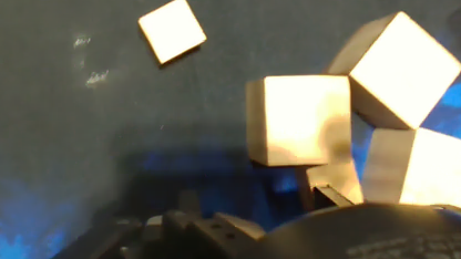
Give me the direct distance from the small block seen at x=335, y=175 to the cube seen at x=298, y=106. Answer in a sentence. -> A straight line from the small block seen at x=335, y=175 to the cube seen at x=298, y=106 would be 0.05 metres long.
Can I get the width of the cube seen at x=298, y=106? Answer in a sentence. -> The real-world width of the cube seen at x=298, y=106 is close to 0.06 metres.
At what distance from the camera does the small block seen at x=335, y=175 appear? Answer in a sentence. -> The small block seen at x=335, y=175 is at a depth of 0.30 metres.
